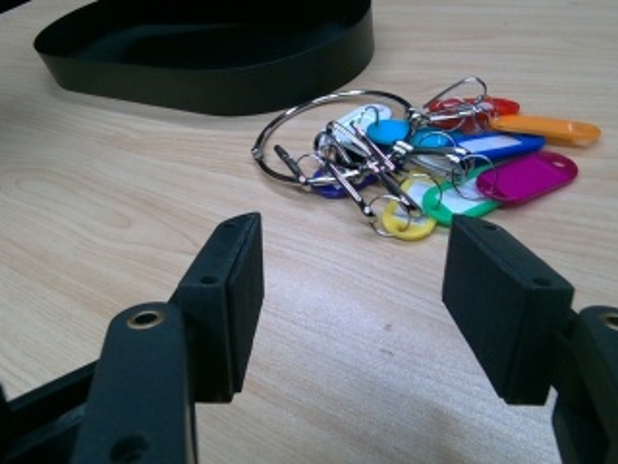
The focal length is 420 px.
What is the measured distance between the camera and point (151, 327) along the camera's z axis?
0.067 m

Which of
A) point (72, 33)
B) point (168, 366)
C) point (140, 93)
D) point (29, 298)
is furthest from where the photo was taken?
point (72, 33)

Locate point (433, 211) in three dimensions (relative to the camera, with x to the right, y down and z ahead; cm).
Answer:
(5.0, -0.8, 16.7)

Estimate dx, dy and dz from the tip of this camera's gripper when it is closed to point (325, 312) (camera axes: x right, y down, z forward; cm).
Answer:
(-0.6, 2.2, 3.9)

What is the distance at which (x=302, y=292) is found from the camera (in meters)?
0.159

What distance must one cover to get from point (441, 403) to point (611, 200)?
11.1cm

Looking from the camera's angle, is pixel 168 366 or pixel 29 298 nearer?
pixel 168 366

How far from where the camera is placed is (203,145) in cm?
24.5

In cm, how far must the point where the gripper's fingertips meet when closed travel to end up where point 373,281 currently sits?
4.8

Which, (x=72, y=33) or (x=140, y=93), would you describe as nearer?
(x=140, y=93)

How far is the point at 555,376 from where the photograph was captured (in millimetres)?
71

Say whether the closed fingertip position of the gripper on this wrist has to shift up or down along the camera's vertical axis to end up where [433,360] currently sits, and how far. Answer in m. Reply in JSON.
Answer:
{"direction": "down", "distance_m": 0.034}

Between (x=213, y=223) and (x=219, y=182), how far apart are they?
3.0 cm

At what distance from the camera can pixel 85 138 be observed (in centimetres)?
27.6

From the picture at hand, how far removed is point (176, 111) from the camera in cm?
28.1

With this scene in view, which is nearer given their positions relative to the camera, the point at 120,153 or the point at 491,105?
the point at 491,105

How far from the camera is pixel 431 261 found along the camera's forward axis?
158 millimetres

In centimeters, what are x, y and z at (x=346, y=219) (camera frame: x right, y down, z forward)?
(1.6, -0.5, 18.2)

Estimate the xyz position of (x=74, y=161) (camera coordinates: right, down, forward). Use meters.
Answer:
(-0.143, -0.043, 0.259)

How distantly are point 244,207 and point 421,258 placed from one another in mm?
87

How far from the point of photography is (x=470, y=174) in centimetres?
17.8

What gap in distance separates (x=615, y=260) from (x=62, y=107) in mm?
356

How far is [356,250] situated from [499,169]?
0.232 ft

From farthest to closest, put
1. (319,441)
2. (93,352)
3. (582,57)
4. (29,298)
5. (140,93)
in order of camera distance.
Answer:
(140,93)
(582,57)
(29,298)
(93,352)
(319,441)

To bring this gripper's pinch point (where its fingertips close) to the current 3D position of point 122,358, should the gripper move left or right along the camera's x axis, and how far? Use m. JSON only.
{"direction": "left", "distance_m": 0.038}

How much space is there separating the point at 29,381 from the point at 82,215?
3.61 inches

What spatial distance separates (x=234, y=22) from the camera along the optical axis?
0.385m
